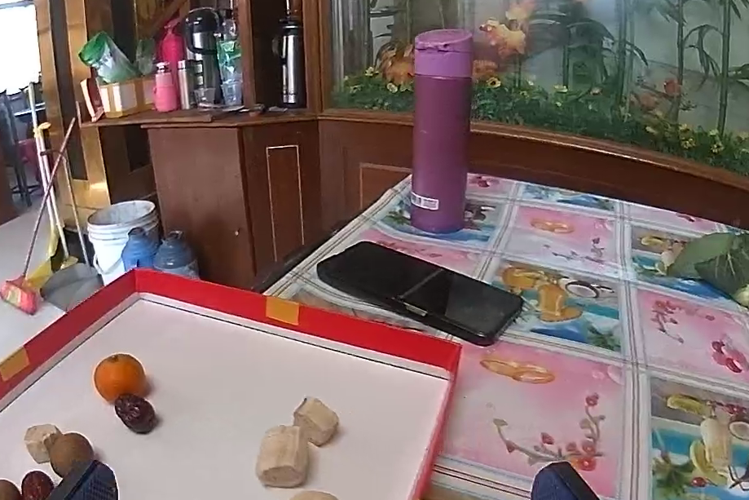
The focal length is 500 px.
If the black phone at (425, 292) rolls and bumps the pale chunk at (284, 450), does the pale chunk at (284, 450) get pushed right or left as the camera sees it? Answer: left
If a cursor moved straight across the picture from left to right, would it pass the pale chunk at (284, 450) before the black phone at (425, 292)? Answer: yes
